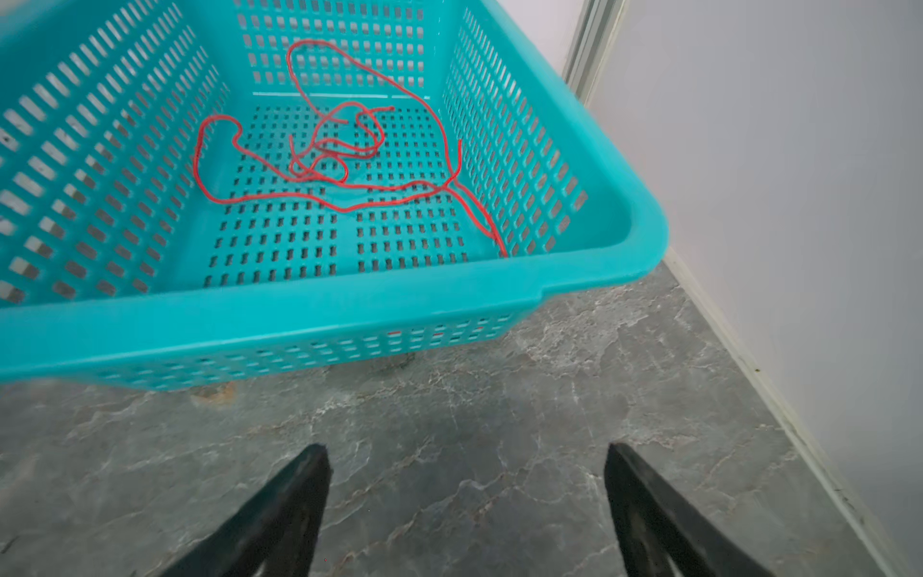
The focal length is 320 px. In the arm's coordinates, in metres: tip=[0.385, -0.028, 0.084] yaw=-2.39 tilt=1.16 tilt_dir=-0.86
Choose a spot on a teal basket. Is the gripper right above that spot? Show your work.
Teal basket: at (325, 297)
Spot straight below the gripper: (448, 500)
Gap right in the image: about -0.039 m
Gap up in the image: about 0.028 m
Image right, in the arm's axes = (cos(yaw), sin(yaw)) = (cos(-2.39), sin(-2.39)) = (-0.731, -0.683)
Image up, in the arm's axes = (-sin(yaw), cos(yaw)) = (0.683, -0.731)
Move = gap right * image right + gap up * image up = -0.039 * (-0.731, -0.683) + 0.028 * (0.683, -0.731) = (0.048, 0.006) m
Target = tip + move = (0.385, -0.028) + (0.048, 0.006) = (0.433, -0.022) m
Distance to move = sqrt(0.048^2 + 0.006^2) = 0.048 m
Lined up (within 0.02 m)? 0.048 >= 0.02, so no
